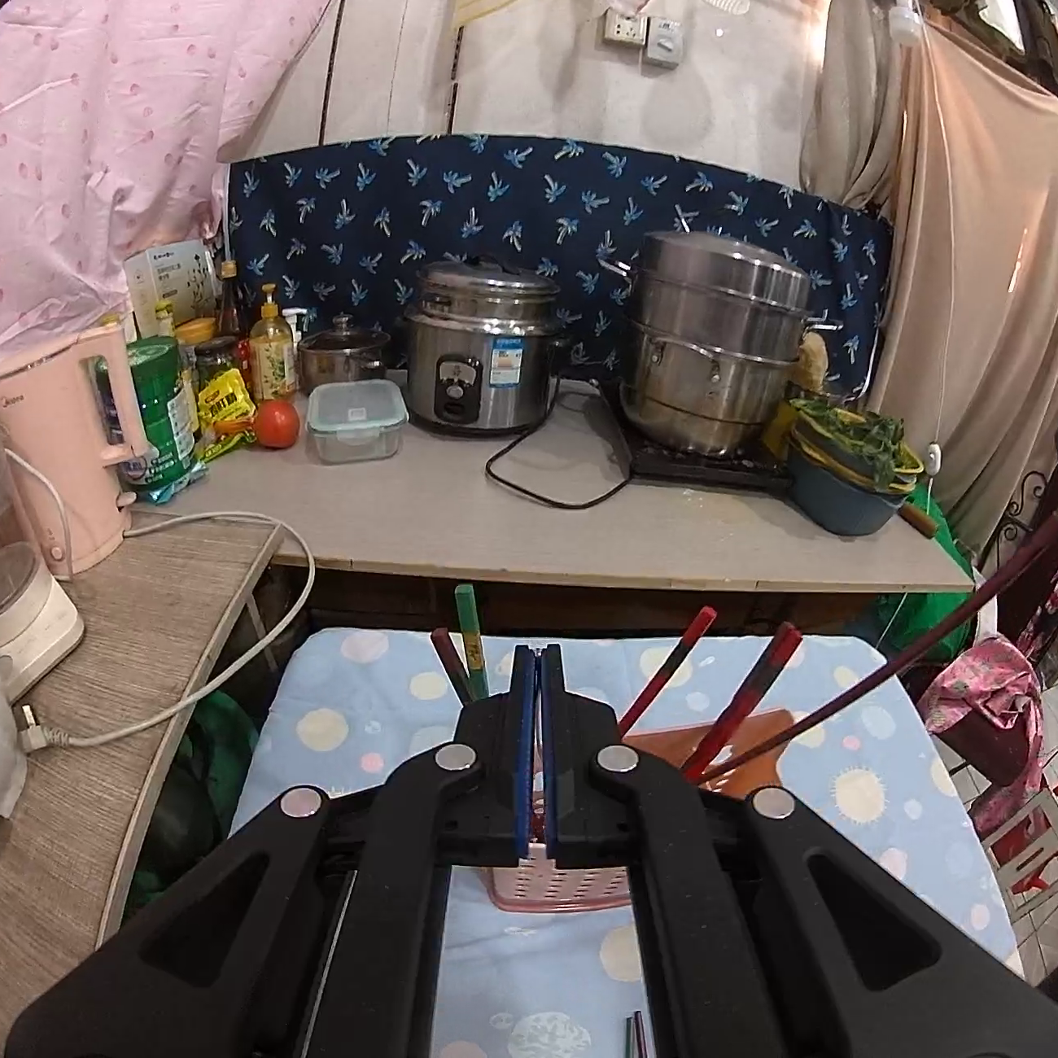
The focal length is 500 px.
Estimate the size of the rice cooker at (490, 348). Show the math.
Actual size ≈ 24.1 cm
Edge pixels: (406, 345), (559, 351)
Size in pixels = √((559 - 406)² + (351 - 345)²) = 153 px
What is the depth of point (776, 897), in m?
0.047
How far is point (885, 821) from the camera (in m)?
0.319
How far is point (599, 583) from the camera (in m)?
0.550
